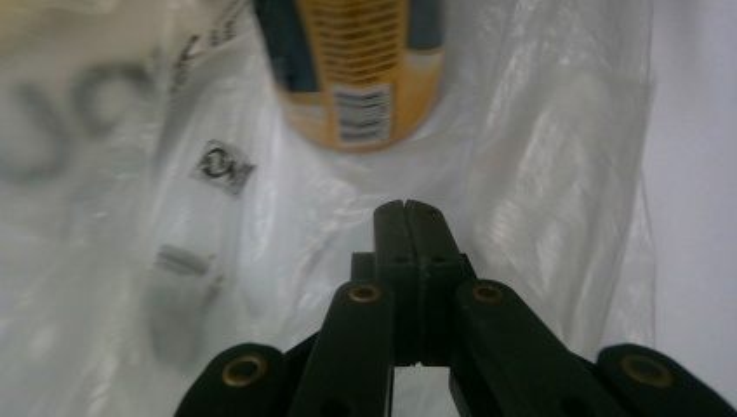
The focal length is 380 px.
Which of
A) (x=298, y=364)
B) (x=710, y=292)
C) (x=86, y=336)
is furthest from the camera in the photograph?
(x=710, y=292)

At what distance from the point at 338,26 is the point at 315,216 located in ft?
0.227

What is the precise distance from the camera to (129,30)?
0.140 meters

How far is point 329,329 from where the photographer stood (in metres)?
0.062

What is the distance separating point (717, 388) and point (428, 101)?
5.17 inches

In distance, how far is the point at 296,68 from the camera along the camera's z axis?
0.325ft

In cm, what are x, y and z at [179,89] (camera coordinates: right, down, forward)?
(-7.2, -4.6, 14.3)

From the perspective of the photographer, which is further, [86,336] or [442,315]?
[86,336]

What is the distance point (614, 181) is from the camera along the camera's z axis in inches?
5.21

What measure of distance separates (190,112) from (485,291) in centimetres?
12.6

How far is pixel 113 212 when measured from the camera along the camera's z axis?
116 mm

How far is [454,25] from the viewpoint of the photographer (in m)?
0.145

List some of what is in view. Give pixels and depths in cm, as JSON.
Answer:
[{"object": "bag", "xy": [539, 174], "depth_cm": 11.8}]

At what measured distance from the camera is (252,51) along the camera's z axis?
0.142 metres

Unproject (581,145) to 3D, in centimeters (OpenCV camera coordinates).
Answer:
(6.8, -2.0, 12.0)

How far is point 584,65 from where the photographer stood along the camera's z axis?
0.132 metres

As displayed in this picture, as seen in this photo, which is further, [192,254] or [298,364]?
[192,254]
